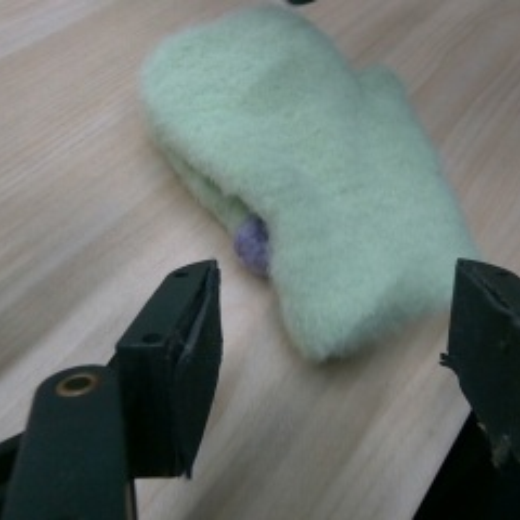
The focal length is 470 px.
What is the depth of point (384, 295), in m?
0.117
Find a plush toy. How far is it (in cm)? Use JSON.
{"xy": [293, 141], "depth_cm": 13.3}
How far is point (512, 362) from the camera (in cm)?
7.4
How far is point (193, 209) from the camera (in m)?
0.141
